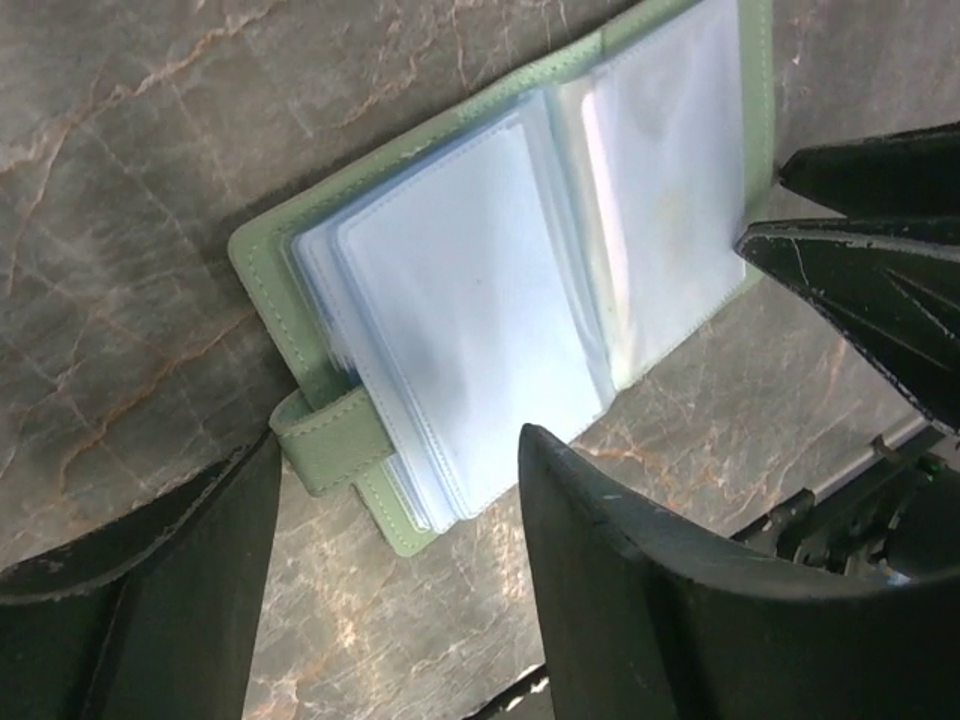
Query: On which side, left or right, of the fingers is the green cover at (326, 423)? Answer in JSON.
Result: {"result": "left"}
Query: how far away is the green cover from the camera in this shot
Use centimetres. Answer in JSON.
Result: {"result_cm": 15}
